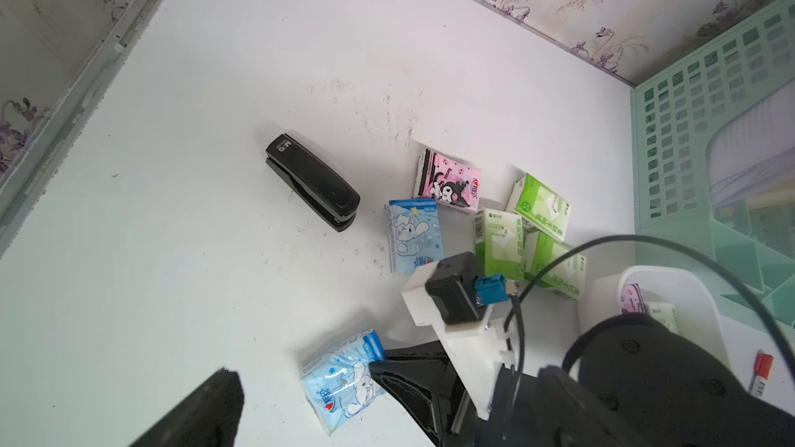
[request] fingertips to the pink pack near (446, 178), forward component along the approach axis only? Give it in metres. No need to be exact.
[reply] About 0.27 metres along the axis.
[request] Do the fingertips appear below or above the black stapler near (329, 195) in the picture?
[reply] The fingertips appear below the black stapler near (329, 195) in the picture.
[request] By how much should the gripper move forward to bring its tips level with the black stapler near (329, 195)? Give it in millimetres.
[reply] 203 millimetres in the pointing direction.
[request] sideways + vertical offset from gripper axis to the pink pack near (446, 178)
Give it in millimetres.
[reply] Move 64 millimetres right and 46 millimetres down.
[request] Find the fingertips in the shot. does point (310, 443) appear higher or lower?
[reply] Point (310, 443) is lower in the shot.
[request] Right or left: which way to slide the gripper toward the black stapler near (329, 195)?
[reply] Left, no doubt.
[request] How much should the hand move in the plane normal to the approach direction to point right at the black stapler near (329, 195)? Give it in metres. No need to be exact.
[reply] You'd move 0.06 metres left and 0.04 metres down.
